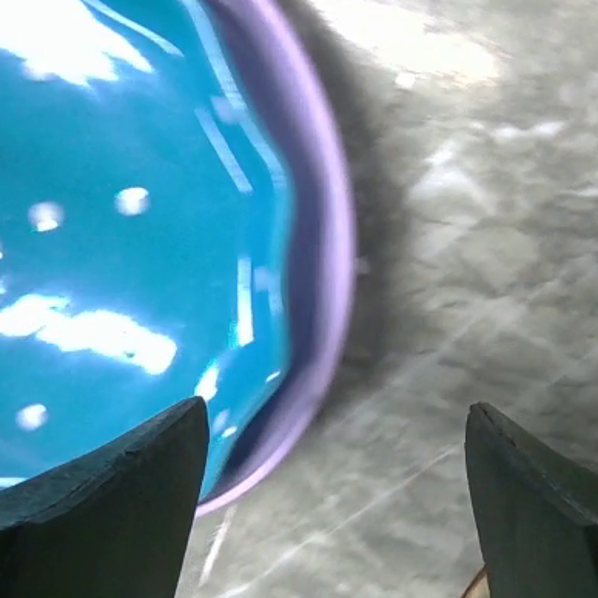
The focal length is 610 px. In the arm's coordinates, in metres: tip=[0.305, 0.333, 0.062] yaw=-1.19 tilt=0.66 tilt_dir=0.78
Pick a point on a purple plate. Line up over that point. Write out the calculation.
Purple plate: at (275, 67)
Going straight down, the gripper lands at: (383, 358)
Offset right in the image: about -0.021 m
Offset up in the image: about 0.083 m
Image right, in the arm's axes = (cos(yaw), sin(yaw)) = (cos(-1.19), sin(-1.19)) = (0.372, -0.928)
Image up, in the arm's axes = (-sin(yaw), cos(yaw)) = (0.928, 0.372)
Move = offset right * image right + offset up * image up = -0.021 * (0.372, -0.928) + 0.083 * (0.928, 0.372) = (0.069, 0.050) m
Target = tip + move = (0.305, 0.333) + (0.069, 0.050) = (0.374, 0.383) m
Length of the move = sqrt(0.069^2 + 0.050^2) = 0.085 m
Lined up already (within 0.02 m)? 0.085 >= 0.02, so no
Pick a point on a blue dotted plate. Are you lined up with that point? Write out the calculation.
Blue dotted plate: at (70, 198)
Going straight down, the gripper lands at: (383, 358)
Offset right in the image: about -0.091 m
Offset up in the image: about 0.050 m
Image right, in the arm's axes = (cos(yaw), sin(yaw)) = (cos(-1.19), sin(-1.19)) = (0.372, -0.928)
Image up, in the arm's axes = (-sin(yaw), cos(yaw)) = (0.928, 0.372)
Move = offset right * image right + offset up * image up = -0.091 * (0.372, -0.928) + 0.050 * (0.928, 0.372) = (0.013, 0.103) m
Target = tip + move = (0.305, 0.333) + (0.013, 0.103) = (0.318, 0.436) m
Length of the move = sqrt(0.013^2 + 0.103^2) = 0.104 m
Lined up (within 0.02 m)? 0.104 >= 0.02, so no
